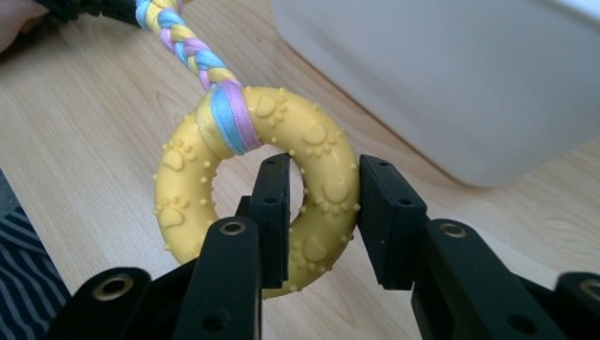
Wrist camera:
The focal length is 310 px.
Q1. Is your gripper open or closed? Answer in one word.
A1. Open

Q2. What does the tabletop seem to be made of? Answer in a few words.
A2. Light wood or wood laminate

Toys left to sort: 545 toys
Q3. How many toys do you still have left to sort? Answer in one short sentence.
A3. I have 545 toys left to sort.

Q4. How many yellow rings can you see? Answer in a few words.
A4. Just one ring

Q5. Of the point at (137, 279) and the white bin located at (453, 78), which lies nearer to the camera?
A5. the point at (137, 279)

